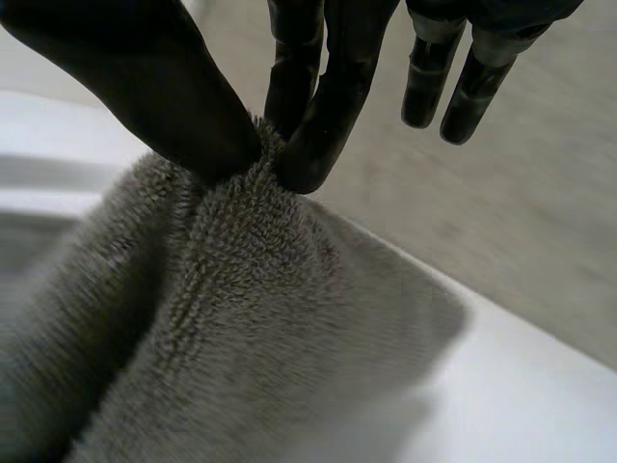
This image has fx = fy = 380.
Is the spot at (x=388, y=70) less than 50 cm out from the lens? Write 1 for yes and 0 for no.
0
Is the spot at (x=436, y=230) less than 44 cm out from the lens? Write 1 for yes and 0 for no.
0
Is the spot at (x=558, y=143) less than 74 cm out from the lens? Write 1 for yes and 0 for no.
1
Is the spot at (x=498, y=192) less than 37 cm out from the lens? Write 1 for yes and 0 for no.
0
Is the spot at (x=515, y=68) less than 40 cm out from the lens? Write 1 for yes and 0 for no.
0
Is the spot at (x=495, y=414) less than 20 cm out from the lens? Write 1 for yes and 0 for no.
0
